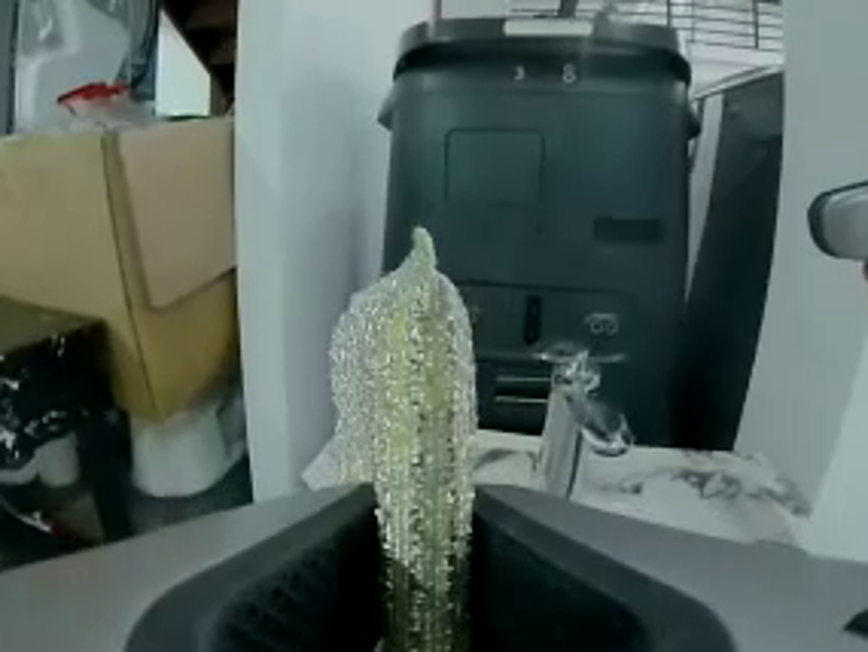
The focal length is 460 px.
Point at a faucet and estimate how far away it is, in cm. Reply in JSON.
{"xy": [577, 400], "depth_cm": 37.2}
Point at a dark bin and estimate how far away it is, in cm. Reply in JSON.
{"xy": [571, 193], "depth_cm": 72.8}
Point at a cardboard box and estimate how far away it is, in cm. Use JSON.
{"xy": [102, 251], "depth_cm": 60.0}
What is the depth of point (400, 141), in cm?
81.6
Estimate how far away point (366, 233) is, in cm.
113.1
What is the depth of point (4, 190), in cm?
63.4
